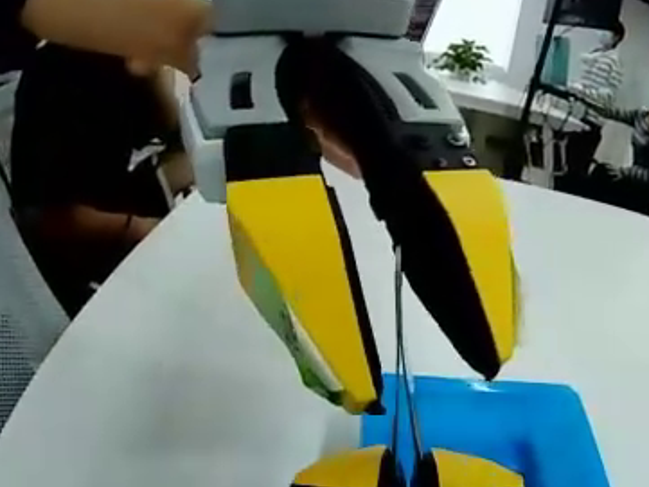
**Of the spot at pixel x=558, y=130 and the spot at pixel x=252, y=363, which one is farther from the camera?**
spot at pixel x=558, y=130

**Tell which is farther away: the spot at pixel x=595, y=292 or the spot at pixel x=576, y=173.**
spot at pixel x=576, y=173

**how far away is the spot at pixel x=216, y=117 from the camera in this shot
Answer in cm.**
9.3

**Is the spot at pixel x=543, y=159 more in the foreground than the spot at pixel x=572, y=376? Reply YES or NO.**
NO

